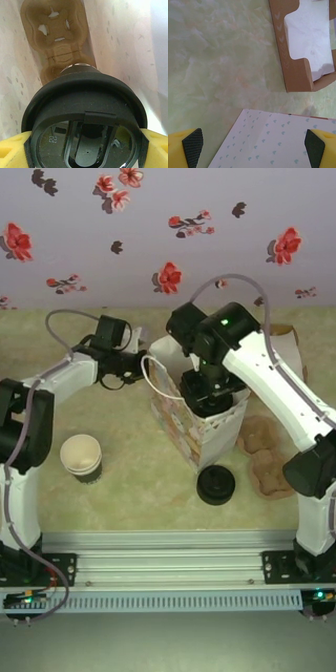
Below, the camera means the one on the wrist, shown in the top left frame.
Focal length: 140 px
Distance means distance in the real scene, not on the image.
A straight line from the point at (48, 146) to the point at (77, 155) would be 18 mm long.
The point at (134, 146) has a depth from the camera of 80 mm.
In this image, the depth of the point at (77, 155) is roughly 81 mm.
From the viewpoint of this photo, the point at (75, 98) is 75 mm away.
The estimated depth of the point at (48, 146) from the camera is 78 mm.
